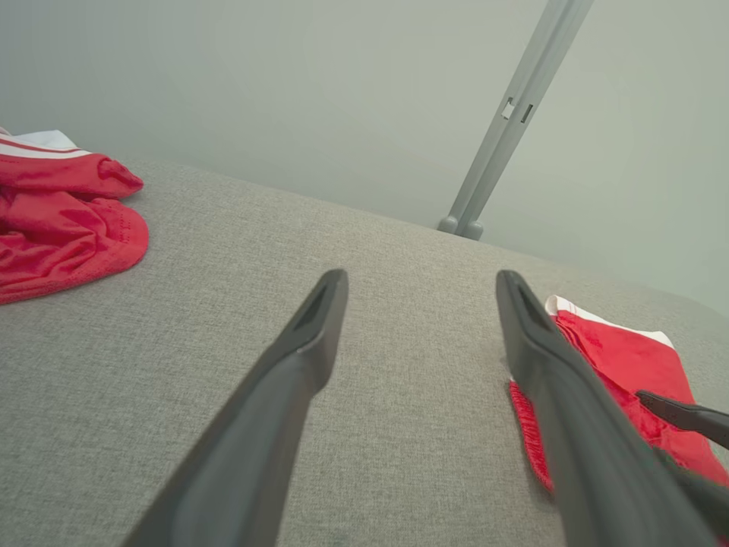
Work out how far the spot at pixel (306,456) is from the camera's viewpoint. -> 200 millimeters
Work out how far the spot at pixel (493,238) is from the camera's viewpoint. -> 785 millimeters
Work out how far the spot at pixel (213,66) is from the camera's viewpoint. -> 576 millimeters
Work out how far the spot at pixel (99,509) is from the camera's viewpoint. -> 165 millimeters
